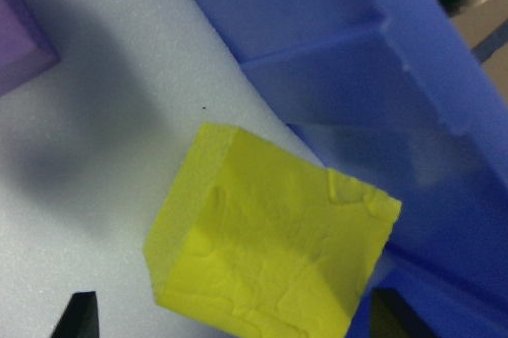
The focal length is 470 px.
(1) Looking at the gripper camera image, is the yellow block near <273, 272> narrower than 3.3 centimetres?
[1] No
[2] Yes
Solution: 1
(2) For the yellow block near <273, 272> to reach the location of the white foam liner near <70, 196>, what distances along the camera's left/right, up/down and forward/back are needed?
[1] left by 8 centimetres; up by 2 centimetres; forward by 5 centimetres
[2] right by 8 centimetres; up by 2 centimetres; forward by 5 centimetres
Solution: 1
